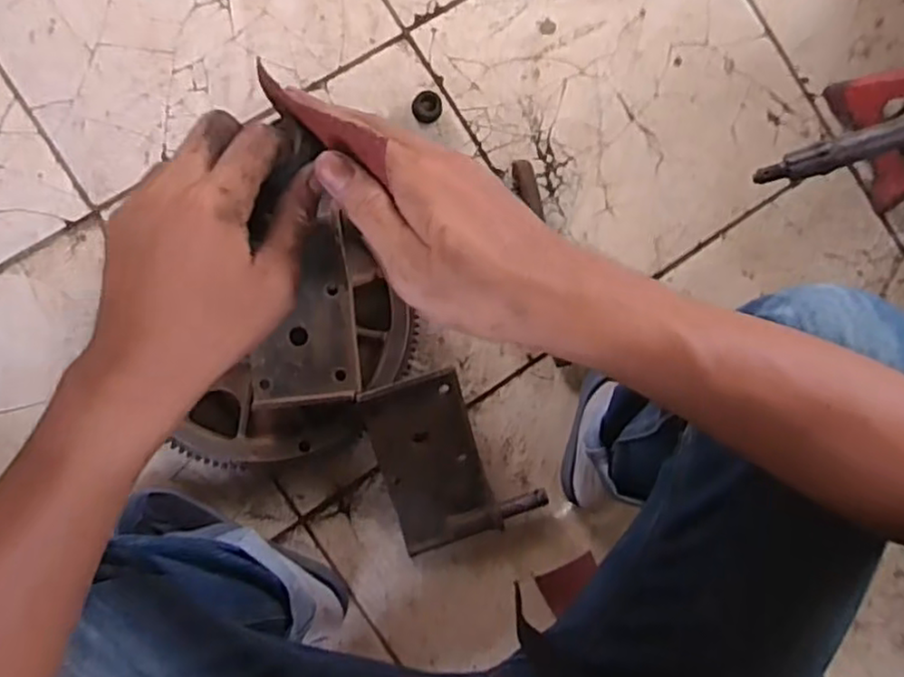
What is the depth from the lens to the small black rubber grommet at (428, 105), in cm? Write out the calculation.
Edge pixels: (426, 90), (426, 124)
Actual size across the line of sight ≈ 4.0 cm
Size in the image = 124 − 90 = 34 px
Focal length ≈ 690 px
Distance from the camera = focal length × actual size ÷ size in the image = 690 × 4.0 ÷ 34 = 81.2 cm
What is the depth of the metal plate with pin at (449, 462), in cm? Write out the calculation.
Edge pixels: (425, 374), (479, 533)
Actual size across the line of sight ≈ 18.2 cm
Size in the image = √((479 − 425)² + (533 − 374)²) = 168 px
Distance from the camera = focal length × actual size ÷ size in the image = 690 × 18.2 ÷ 168 = 74.8 cm
